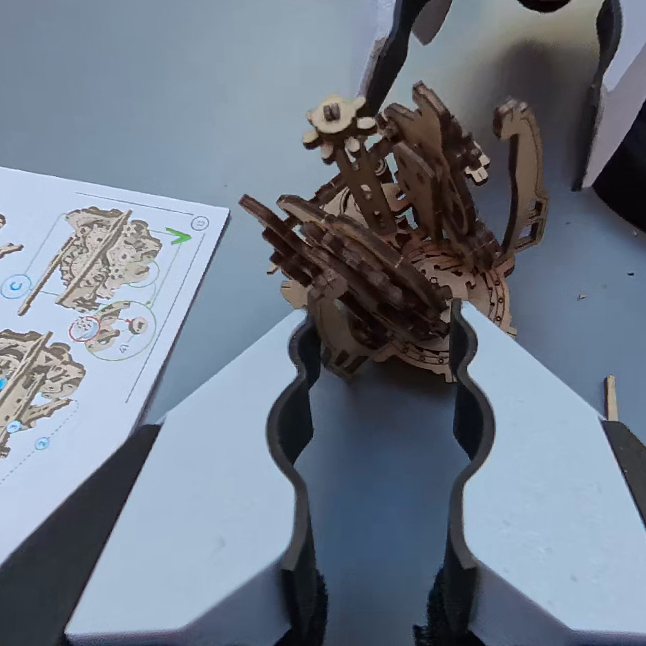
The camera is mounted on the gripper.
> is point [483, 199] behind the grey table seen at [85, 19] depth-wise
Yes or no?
No
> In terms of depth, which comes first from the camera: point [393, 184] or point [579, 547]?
That's point [579, 547].
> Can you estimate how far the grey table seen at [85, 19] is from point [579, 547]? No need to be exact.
It comes to 0.30 m.
